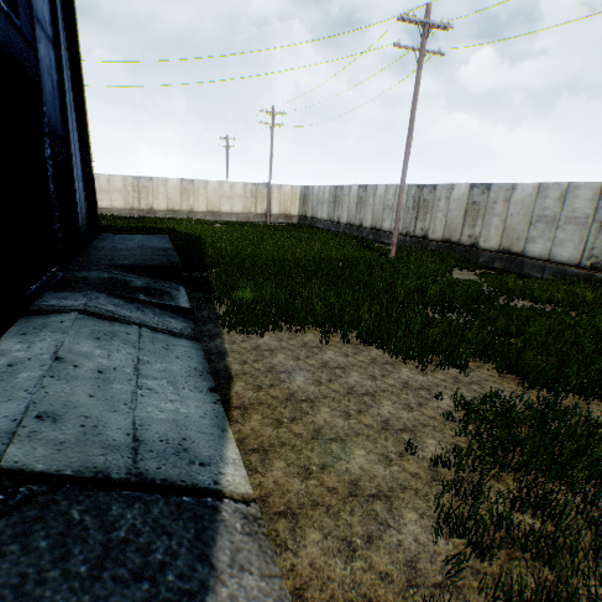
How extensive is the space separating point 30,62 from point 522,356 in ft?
38.8

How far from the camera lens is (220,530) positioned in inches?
125

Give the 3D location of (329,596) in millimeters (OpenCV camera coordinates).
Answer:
(208, 2229, 2861)

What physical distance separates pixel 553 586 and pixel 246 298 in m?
7.65

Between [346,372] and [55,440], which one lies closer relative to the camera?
[55,440]

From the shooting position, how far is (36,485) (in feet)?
9.37

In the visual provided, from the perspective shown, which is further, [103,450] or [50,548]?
[103,450]

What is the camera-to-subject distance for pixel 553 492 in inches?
170

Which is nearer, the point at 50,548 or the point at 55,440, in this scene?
the point at 50,548

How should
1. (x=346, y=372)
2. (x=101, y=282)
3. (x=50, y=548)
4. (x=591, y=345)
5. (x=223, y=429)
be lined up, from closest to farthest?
1. (x=50, y=548)
2. (x=223, y=429)
3. (x=346, y=372)
4. (x=591, y=345)
5. (x=101, y=282)

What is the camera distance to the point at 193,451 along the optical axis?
4.09 meters

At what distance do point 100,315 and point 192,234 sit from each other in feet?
52.7

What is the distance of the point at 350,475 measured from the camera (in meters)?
4.24

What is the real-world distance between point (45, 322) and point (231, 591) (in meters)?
5.38

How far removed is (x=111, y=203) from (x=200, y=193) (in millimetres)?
8055

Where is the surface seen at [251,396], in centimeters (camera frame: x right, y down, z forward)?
(-75, 142, 574)

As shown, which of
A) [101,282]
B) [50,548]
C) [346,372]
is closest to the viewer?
[50,548]

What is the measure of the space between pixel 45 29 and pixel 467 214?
18.1 meters

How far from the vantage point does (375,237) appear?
28.0 metres

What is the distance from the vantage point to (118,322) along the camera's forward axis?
702 centimetres

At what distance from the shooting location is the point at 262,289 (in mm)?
10518

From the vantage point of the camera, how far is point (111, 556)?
8.32 ft

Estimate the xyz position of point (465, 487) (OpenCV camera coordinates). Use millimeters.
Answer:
(1608, 1853, 3944)
